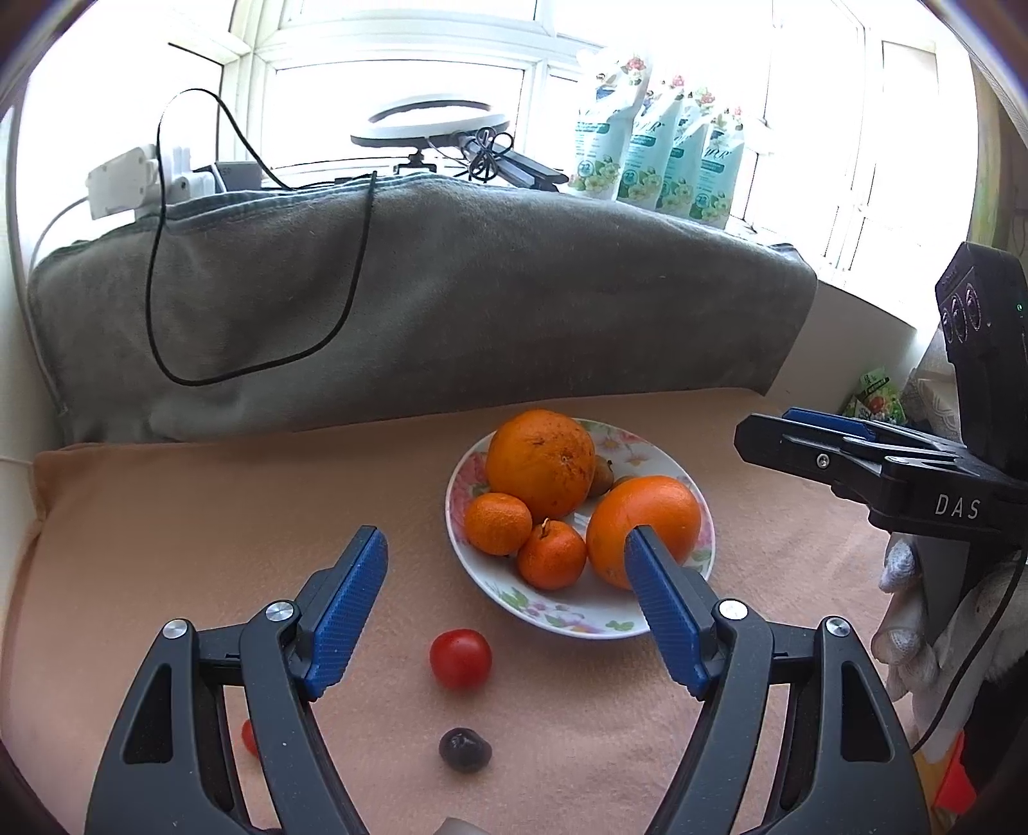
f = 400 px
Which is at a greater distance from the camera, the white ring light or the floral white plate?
the white ring light

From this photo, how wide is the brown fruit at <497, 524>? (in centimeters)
3.7 cm

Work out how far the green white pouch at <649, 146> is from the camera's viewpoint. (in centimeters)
38.9 cm

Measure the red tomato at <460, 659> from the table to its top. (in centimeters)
2.4 cm

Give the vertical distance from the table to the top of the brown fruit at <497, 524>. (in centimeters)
4.7 cm

